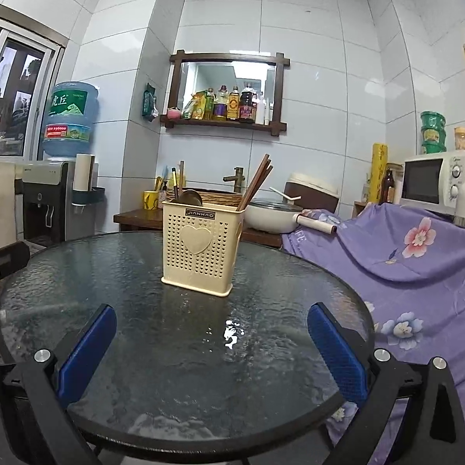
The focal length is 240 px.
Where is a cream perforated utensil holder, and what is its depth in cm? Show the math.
Location: (201, 237)
Edges: (163, 242), (235, 252)
Apparent size = sqrt((235 - 163)^2 + (252 - 242)^2) = 73 px
True size ≈ 13.4 cm
Distance from the camera = focal length * true size / apparent size = 240 * 13.4 / 73 = 44.1 cm
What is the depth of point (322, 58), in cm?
113.6
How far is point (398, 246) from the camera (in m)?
0.709
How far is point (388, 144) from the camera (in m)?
1.134
